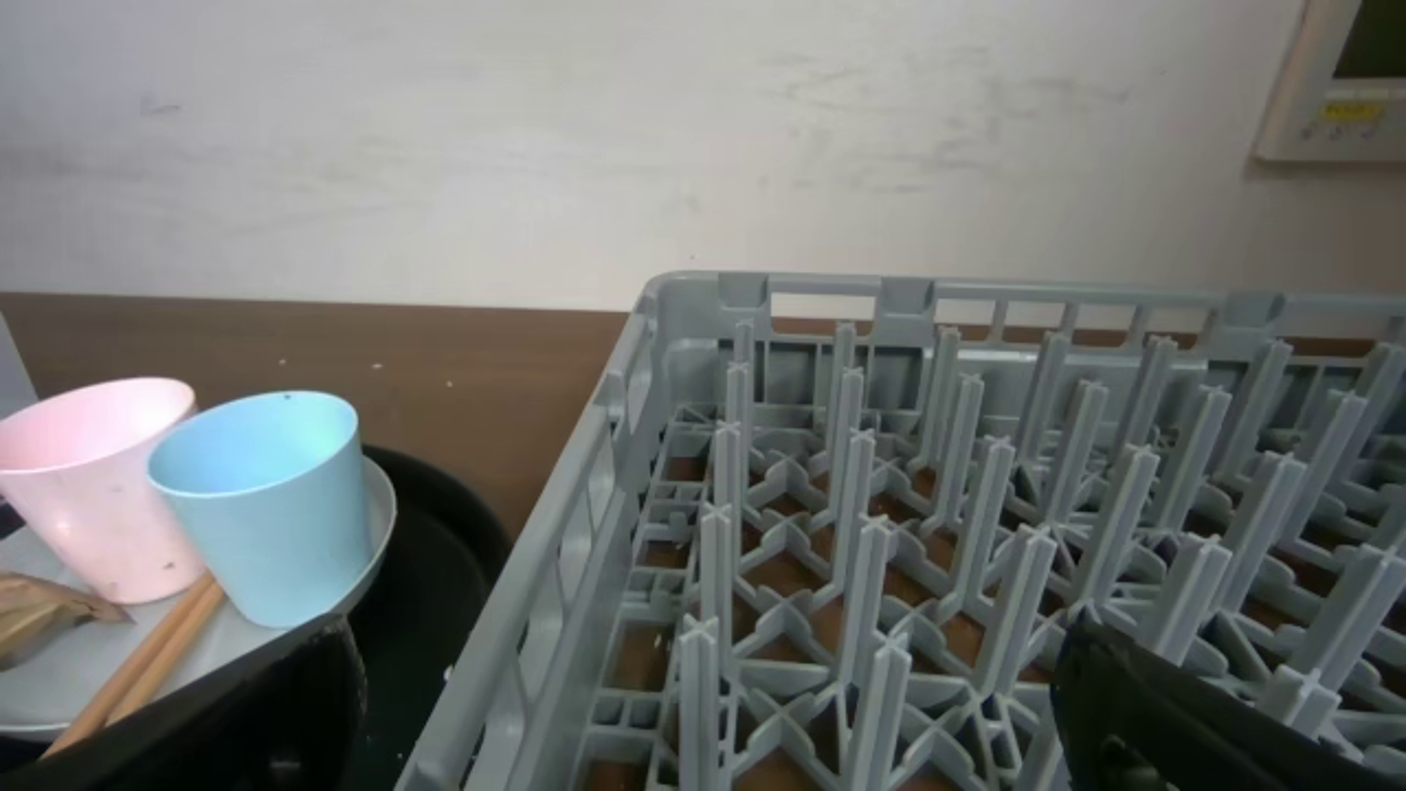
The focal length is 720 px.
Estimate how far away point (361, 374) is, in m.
0.543
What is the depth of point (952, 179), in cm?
55.7
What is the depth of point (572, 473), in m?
0.256
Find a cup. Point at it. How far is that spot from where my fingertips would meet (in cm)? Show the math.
Where the fingertips would meet: pixel (695, 655), depth ≈ 9.5 cm
Cup: pixel (271, 453), depth ≈ 30.6 cm
Ahead = object depth − fingertip depth = 30.6 − 9.5 = 21.1 cm
Right of the fingertips ≈ -18.4 cm
Down from the fingertips ≈ -0.9 cm
Distance = √(ahead² + right² + down²) = √(21.1² + (-18.4)² + (-0.9)²) = 28.0 cm
